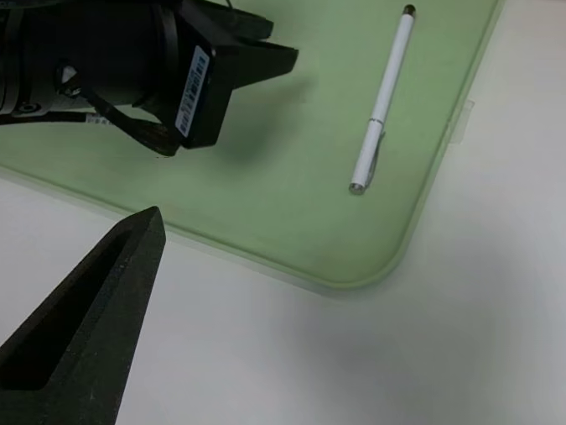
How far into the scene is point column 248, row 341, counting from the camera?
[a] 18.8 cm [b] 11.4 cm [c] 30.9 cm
[c]
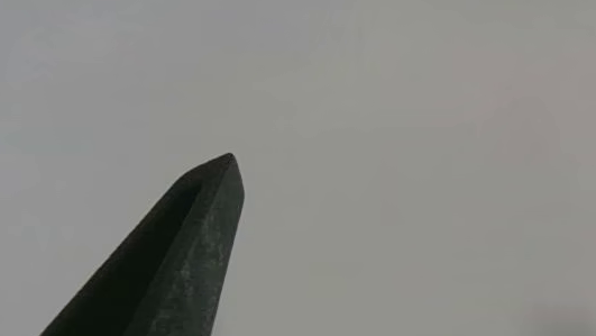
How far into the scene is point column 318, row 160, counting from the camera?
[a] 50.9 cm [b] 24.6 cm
[b]
